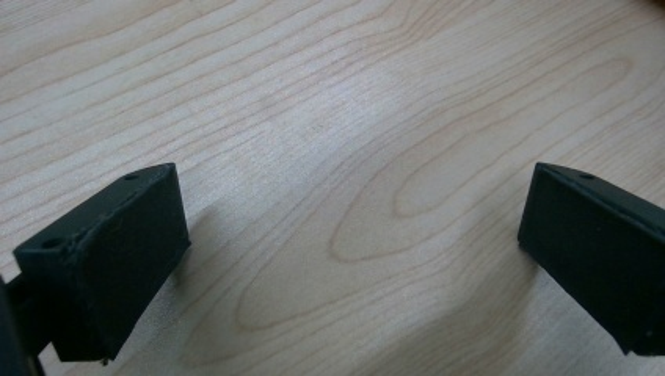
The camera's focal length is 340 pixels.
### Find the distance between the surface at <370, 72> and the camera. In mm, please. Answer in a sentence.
The estimated depth of the surface at <370, 72> from the camera is 119 mm.

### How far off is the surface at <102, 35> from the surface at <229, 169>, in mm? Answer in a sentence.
The actual distance between the surface at <229, 169> and the surface at <102, 35> is close to 73 mm.

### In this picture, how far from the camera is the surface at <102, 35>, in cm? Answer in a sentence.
The z-distance from the camera to the surface at <102, 35> is 12.1 cm.

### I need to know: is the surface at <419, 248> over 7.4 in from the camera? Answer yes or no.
No.

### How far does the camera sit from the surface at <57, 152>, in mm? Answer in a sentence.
The surface at <57, 152> has a depth from the camera of 105 mm.

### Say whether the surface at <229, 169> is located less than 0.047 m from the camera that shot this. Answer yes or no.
No.

